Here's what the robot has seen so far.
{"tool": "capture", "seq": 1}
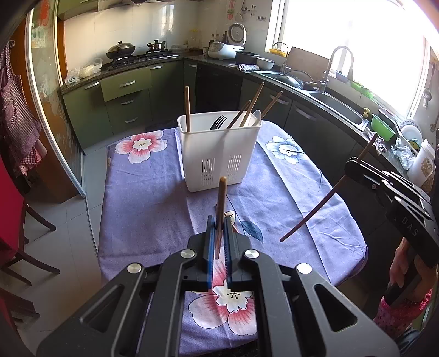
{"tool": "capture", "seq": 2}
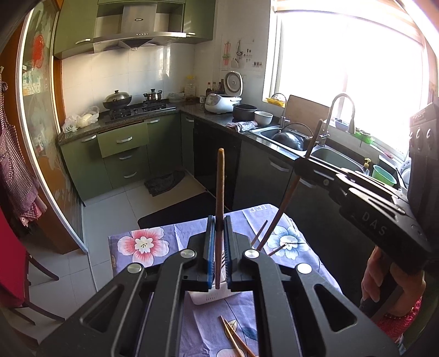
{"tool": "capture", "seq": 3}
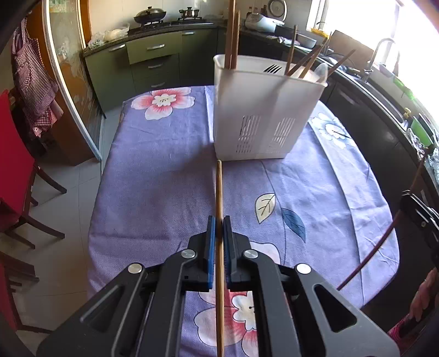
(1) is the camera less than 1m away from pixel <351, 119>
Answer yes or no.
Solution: Yes.
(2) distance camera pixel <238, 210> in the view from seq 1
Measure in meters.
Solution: Roughly 0.346m.
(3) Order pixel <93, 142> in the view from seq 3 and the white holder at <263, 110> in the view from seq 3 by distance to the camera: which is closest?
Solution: The white holder at <263, 110> in the view from seq 3.
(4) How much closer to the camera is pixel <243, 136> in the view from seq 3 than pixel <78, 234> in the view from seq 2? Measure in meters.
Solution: 0.731m.
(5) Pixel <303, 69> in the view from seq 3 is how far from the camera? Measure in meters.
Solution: Roughly 0.186m.
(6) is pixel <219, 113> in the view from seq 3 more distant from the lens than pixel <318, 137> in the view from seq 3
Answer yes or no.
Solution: No.
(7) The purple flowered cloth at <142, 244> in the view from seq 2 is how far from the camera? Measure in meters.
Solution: Roughly 0.453m.
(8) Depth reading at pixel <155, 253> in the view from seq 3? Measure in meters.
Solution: Roughly 0.191m.
